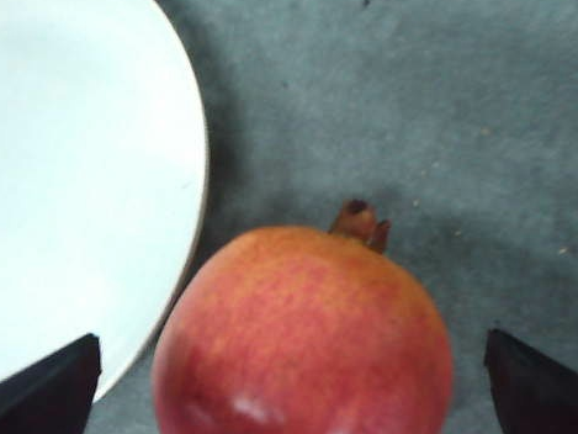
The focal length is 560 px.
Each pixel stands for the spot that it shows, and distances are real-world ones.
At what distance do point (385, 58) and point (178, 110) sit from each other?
77mm

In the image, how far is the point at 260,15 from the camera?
0.216 meters

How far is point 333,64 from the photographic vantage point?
0.205 metres

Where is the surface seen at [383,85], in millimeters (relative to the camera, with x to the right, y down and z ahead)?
(34, -47, 198)

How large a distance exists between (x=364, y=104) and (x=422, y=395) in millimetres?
111

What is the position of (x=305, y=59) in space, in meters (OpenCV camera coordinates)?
(0.006, -0.059, 0.208)

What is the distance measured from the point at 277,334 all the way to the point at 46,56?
0.181 meters

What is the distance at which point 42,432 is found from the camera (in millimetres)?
91

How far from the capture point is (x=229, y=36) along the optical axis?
0.218 m

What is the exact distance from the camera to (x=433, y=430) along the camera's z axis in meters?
0.127

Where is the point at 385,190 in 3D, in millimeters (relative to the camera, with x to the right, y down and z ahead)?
(33, -9, 191)

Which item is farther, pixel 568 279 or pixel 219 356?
pixel 568 279

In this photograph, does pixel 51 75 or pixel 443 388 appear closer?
pixel 443 388

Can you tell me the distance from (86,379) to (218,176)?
113 millimetres

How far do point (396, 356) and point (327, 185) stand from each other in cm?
8.8

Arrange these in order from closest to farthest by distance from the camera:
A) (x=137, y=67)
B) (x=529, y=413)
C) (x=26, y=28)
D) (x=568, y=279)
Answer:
(x=529, y=413) → (x=568, y=279) → (x=137, y=67) → (x=26, y=28)

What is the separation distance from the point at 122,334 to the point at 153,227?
0.040 m

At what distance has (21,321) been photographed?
0.216 meters

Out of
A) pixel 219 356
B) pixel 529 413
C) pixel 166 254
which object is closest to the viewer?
pixel 529 413

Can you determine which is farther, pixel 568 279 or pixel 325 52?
pixel 325 52

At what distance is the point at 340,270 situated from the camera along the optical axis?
0.126 meters

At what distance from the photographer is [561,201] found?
17.7 centimetres

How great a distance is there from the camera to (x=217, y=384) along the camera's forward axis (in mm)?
116
